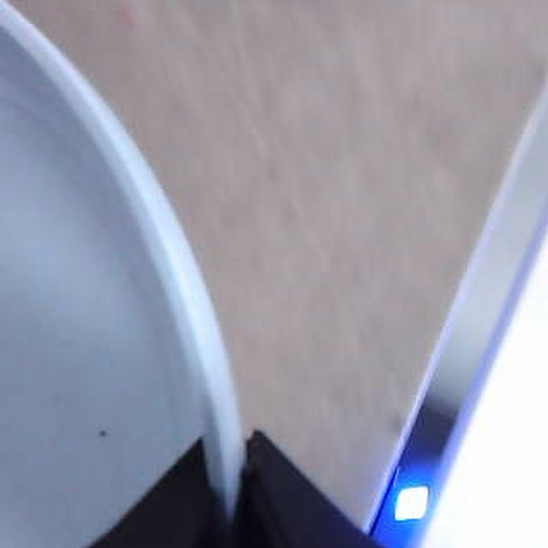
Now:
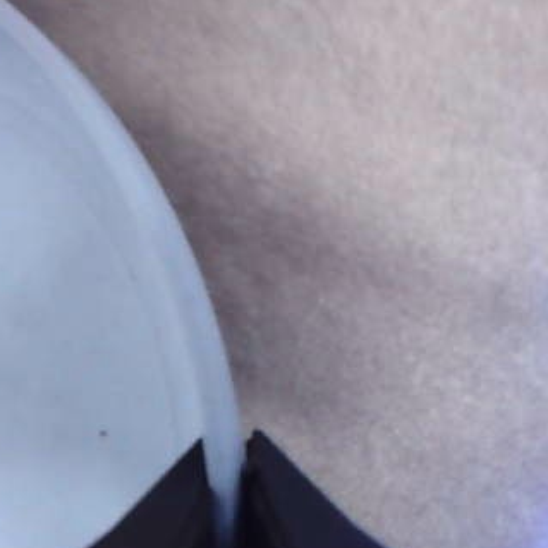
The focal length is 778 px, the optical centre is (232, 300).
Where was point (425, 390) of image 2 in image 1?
hidden
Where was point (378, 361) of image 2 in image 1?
hidden
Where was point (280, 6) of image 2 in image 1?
hidden
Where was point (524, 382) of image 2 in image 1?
hidden
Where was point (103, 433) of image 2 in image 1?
moved
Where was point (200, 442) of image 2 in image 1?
on the gripper
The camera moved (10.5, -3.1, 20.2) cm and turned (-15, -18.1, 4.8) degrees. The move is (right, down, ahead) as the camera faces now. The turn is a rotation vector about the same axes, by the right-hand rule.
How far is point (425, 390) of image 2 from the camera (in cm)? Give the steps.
In image 1: hidden, so can't triangulate
Depth ≈ 19.6 cm
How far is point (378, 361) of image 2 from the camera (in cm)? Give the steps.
In image 1: hidden, so can't triangulate
Depth ≈ 19.8 cm
